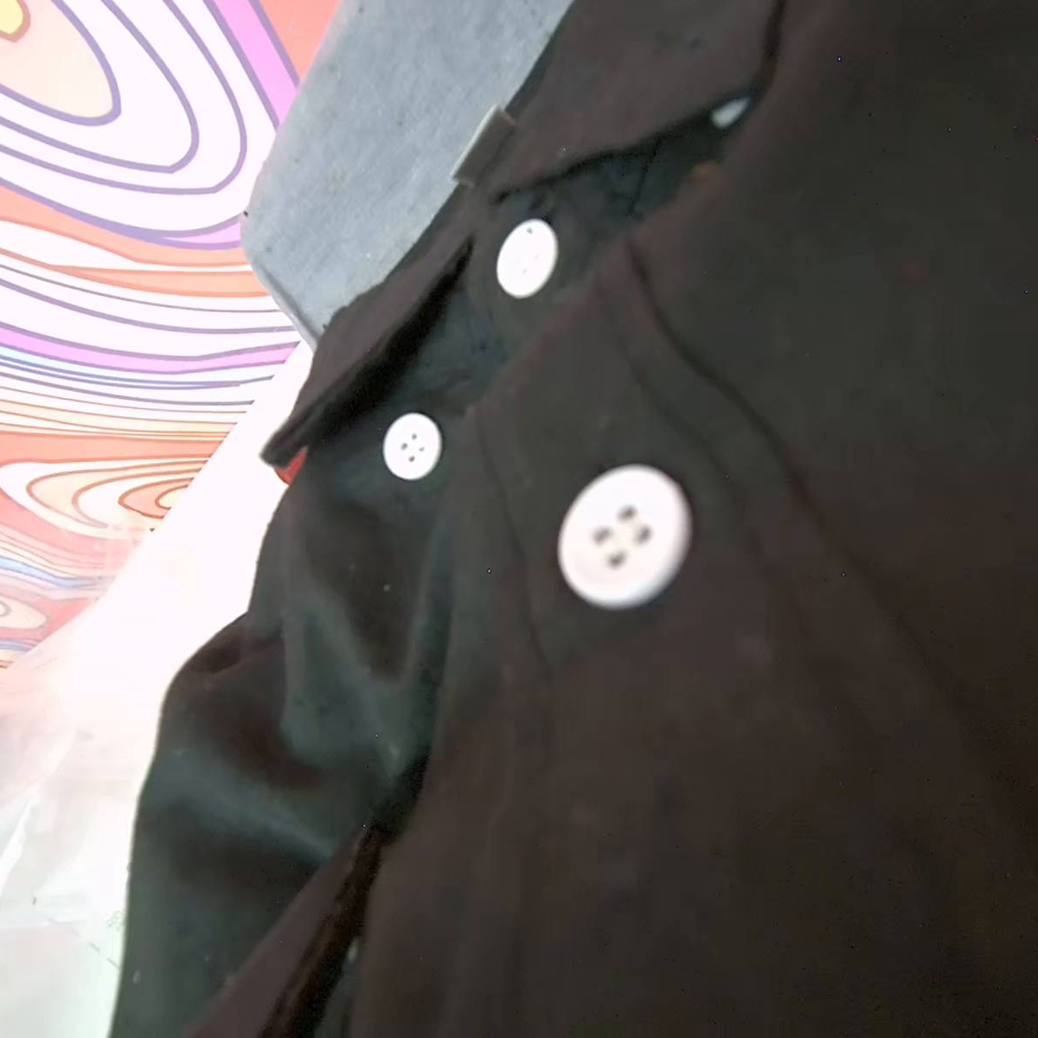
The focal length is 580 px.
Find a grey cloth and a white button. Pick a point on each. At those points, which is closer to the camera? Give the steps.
Grey cloth: at (417, 67), depth ≈ 17.4 cm
White button: at (624, 535), depth ≈ 6.1 cm
Compare the depths: 6.1 < 17.4
Closer to the camera: white button
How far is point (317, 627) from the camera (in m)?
0.104
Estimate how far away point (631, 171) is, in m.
0.081
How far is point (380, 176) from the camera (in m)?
0.189
